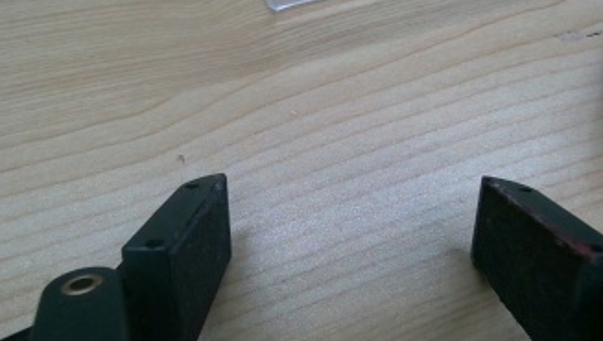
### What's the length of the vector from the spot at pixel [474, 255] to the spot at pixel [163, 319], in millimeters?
Straight line: 113 mm.

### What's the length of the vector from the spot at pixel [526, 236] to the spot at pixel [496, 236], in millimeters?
Straight line: 24 mm.

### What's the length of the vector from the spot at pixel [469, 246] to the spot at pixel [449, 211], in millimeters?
Straight line: 16 mm.

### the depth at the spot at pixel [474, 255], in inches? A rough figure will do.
Maybe 6 in.

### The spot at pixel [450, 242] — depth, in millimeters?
Approximately 157 mm.

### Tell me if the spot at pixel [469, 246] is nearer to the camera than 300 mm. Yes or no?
Yes.

